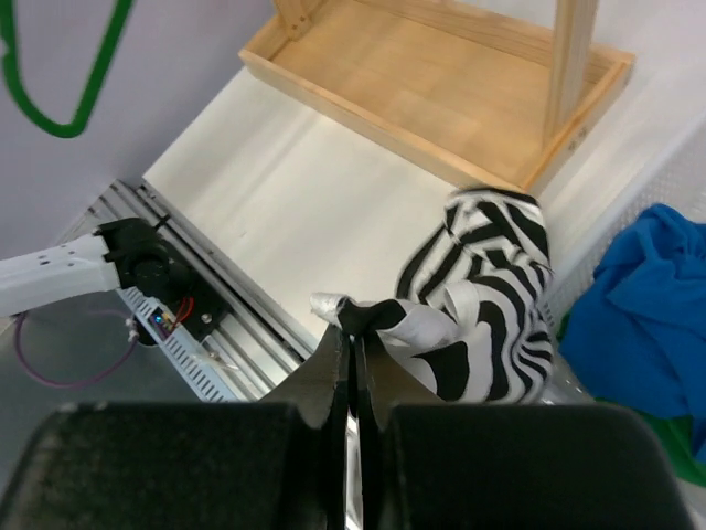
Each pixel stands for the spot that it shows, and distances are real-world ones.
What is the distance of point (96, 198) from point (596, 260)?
83.6cm

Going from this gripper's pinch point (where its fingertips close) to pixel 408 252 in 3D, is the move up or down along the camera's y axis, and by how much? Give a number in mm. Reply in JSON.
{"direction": "up", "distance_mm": 42}

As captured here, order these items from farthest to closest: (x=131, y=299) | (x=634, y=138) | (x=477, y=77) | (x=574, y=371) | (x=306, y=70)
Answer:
(x=306, y=70) → (x=131, y=299) → (x=477, y=77) → (x=634, y=138) → (x=574, y=371)

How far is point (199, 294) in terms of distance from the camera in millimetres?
647

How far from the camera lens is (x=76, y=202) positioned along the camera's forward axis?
0.790m

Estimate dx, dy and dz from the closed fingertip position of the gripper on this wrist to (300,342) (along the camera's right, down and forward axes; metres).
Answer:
(-0.074, 0.078, 0.430)

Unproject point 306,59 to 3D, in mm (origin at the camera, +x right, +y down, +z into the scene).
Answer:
(-91, -373, 761)

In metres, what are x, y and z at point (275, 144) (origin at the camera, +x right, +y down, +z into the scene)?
(-0.137, -0.209, 0.718)

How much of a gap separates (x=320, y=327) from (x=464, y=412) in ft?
1.790

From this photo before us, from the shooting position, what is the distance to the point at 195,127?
0.798 meters

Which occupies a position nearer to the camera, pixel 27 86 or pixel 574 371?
pixel 574 371

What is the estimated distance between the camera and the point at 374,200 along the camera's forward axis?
616 mm

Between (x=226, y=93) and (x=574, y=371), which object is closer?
(x=574, y=371)

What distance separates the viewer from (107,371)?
25.88 inches

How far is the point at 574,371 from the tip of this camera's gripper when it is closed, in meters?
0.349

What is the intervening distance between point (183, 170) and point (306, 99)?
25.5 cm

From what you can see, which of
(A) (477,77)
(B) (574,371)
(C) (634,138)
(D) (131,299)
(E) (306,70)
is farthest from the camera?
(E) (306,70)

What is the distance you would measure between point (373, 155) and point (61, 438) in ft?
2.103

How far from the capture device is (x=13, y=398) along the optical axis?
0.701 meters

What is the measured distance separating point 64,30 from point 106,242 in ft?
1.165

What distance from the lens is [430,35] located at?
68.7 centimetres

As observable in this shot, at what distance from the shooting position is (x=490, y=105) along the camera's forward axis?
605 mm

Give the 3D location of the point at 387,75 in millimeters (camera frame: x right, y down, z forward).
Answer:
(48, -310, 687)

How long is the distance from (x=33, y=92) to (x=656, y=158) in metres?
0.834

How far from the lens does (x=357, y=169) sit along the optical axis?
25.37 inches

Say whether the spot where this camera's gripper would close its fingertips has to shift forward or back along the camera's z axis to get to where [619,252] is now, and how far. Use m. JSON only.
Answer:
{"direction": "forward", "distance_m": 0.247}

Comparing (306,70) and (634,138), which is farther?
(306,70)
